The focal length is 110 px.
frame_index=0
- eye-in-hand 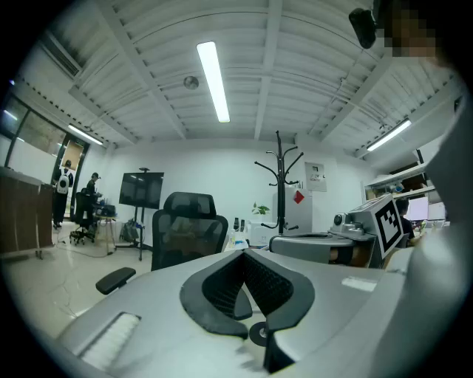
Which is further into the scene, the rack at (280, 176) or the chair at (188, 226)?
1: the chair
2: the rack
2
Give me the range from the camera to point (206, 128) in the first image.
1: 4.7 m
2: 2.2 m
2
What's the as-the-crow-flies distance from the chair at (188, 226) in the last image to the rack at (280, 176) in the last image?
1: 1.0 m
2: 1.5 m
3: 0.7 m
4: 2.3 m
3
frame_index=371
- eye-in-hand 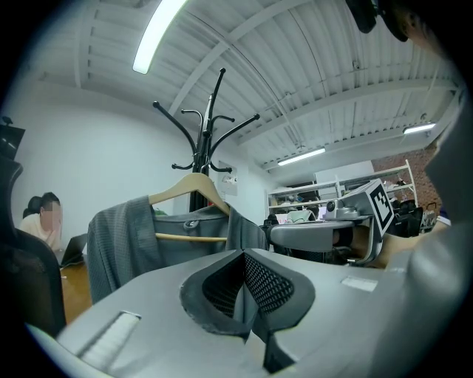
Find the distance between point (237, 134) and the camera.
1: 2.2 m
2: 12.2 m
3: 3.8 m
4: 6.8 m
1
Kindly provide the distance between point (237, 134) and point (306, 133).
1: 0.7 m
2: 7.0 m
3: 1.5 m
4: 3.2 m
3
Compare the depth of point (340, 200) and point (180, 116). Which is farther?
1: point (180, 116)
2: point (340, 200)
1
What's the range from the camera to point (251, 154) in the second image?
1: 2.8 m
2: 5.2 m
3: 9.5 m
1
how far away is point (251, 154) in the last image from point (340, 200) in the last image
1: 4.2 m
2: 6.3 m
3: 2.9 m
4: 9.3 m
3
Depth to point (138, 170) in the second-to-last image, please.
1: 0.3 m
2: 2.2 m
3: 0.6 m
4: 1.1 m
2
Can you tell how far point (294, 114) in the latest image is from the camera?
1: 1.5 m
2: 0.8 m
1
